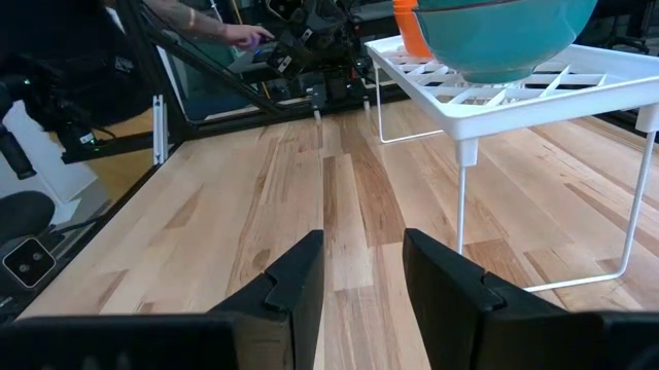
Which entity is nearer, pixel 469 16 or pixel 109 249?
pixel 469 16

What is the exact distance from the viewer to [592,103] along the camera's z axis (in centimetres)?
17.4

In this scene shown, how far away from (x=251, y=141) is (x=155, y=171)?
188 millimetres

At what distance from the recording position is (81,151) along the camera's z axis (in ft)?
2.546

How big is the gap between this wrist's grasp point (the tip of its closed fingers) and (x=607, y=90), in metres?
0.160

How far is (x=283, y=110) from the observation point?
0.752 metres

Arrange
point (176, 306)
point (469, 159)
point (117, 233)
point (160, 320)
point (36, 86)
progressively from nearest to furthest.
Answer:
point (160, 320) < point (469, 159) < point (176, 306) < point (117, 233) < point (36, 86)

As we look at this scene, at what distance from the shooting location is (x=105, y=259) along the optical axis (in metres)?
0.400

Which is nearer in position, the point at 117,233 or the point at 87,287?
the point at 87,287

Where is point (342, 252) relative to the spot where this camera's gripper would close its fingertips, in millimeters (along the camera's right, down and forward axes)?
(-3, 48, 227)

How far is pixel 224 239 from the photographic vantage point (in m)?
0.391

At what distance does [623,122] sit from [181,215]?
627 mm

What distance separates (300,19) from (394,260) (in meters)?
0.402

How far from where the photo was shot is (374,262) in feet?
1.033

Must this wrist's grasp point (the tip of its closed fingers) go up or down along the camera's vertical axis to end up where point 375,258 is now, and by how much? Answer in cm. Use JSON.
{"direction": "down", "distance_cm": 5.1}

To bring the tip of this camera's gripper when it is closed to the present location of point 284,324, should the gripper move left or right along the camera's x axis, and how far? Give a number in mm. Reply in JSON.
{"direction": "left", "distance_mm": 19}

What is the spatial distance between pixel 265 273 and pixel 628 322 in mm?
61

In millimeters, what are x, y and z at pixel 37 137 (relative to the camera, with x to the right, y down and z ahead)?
(-2029, -334, 2251)

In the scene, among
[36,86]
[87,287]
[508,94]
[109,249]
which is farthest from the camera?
[36,86]

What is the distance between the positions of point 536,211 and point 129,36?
29.75 inches

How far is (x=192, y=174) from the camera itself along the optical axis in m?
0.585

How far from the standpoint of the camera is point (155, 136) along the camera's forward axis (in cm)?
68.5

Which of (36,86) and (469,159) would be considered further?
(36,86)

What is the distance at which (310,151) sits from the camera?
1.883 feet

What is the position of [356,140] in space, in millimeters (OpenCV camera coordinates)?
(38, -79, 576)

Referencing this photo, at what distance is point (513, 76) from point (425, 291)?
195 millimetres

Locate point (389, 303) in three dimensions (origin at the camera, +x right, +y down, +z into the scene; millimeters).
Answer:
(45, 96, 271)
